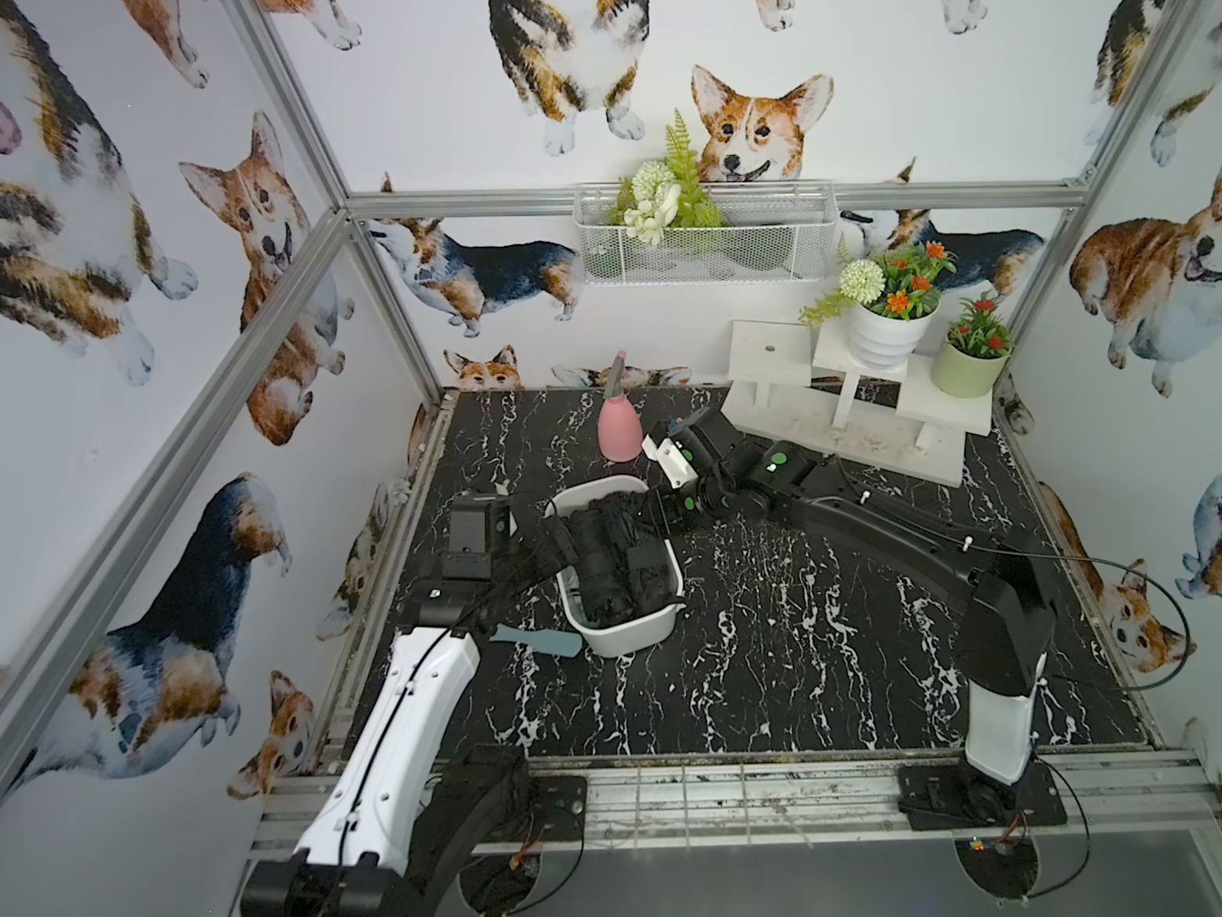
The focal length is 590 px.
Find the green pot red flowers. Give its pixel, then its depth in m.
(969, 358), 0.942 m
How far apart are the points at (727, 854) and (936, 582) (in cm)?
49.8
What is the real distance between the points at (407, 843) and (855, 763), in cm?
58.7
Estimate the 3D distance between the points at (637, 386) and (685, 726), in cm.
69.8
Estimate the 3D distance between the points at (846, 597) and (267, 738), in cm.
83.2
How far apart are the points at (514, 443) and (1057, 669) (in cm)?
99.4
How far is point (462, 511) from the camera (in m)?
0.595
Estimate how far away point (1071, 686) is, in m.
0.854
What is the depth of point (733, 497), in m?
0.607
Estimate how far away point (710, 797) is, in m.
0.770
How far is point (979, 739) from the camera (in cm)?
62.5
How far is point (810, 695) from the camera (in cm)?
84.6
